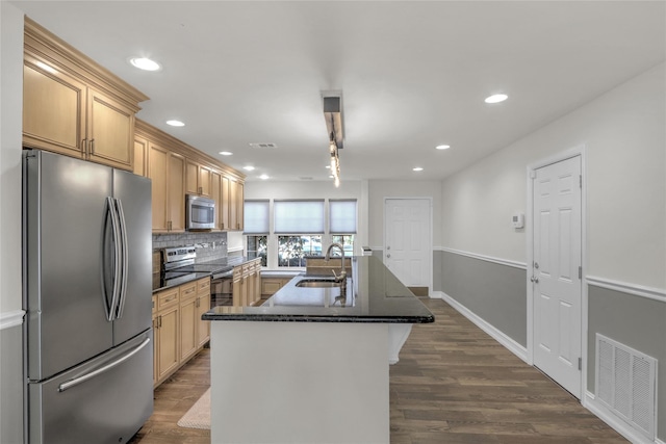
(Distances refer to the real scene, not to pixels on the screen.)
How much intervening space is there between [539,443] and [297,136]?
3.31 m

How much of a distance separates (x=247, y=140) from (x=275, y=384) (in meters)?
2.75

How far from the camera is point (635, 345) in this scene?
222 centimetres

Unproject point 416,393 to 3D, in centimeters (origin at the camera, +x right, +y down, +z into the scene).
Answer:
(74, 151, 291)

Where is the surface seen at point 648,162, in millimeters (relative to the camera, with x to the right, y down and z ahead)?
(2057, -386, 2154)

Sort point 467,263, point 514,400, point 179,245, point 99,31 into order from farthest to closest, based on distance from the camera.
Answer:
point 467,263
point 179,245
point 514,400
point 99,31

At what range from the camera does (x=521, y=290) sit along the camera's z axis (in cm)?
367

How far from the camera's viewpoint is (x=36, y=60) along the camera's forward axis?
1.71 m

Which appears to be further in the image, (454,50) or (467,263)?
(467,263)

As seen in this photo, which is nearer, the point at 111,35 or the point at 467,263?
the point at 111,35

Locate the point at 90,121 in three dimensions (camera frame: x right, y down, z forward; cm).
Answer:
(-151, -63, 205)

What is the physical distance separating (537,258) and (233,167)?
4451 mm

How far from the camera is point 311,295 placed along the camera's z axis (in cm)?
223

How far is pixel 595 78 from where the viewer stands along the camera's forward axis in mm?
2246

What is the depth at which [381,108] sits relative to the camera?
9.12 ft

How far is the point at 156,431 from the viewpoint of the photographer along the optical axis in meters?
2.39

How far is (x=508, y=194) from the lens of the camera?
13.2ft

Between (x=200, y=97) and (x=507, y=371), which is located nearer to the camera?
(x=200, y=97)

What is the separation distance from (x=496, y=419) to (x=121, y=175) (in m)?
3.18

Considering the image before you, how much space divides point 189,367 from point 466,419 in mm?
2691

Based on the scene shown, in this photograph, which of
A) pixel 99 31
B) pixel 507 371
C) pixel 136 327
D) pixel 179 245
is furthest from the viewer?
pixel 179 245

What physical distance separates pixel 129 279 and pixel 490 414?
9.28 feet

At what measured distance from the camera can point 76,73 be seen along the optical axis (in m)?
1.94
